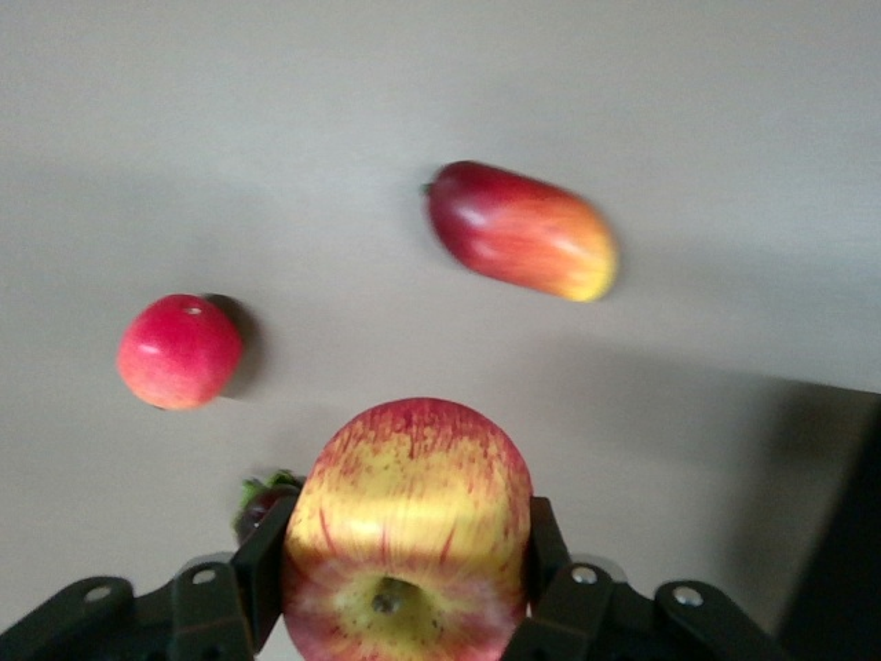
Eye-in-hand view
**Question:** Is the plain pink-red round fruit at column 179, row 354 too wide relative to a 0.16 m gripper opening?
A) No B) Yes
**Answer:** A)

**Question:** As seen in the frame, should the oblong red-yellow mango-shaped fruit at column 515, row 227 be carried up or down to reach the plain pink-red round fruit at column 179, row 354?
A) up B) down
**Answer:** B)

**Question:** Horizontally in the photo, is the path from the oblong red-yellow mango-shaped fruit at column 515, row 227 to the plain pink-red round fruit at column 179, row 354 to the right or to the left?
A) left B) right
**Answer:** A)

